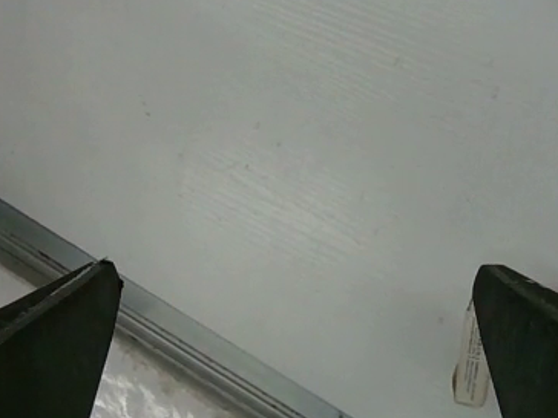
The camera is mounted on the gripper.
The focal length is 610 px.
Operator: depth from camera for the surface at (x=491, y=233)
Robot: Its depth is about 324 mm.
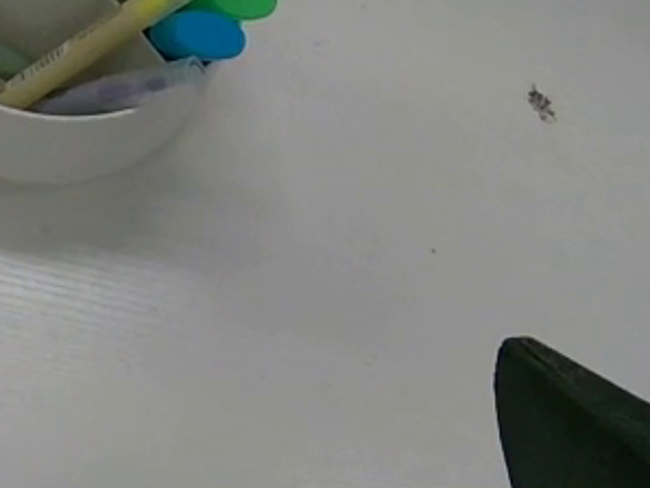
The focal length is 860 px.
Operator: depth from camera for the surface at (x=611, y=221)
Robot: Its depth is about 480 mm.
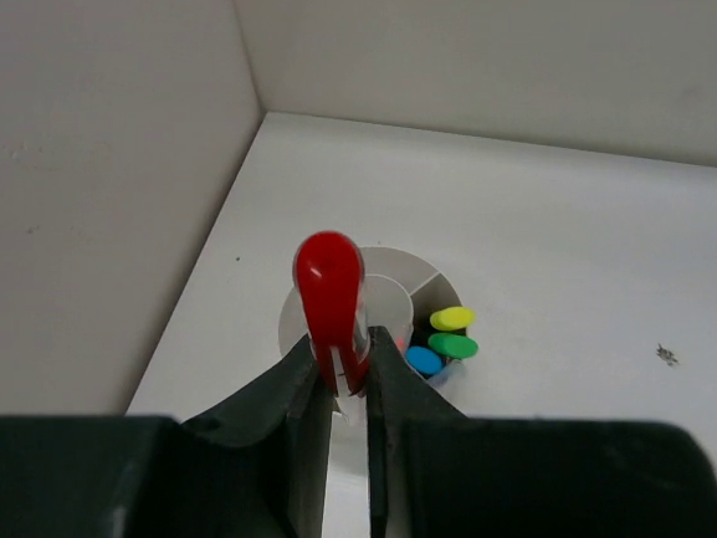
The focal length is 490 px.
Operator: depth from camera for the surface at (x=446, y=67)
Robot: Its depth is about 547 mm.
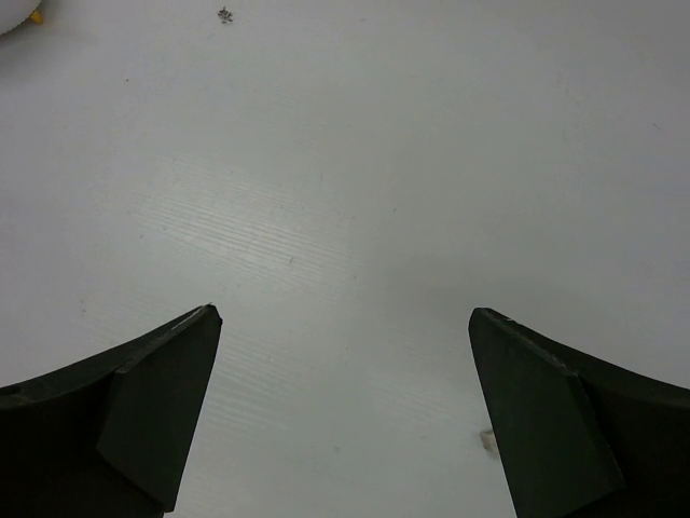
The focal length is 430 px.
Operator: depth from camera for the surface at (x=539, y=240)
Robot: Its depth is about 358 mm.
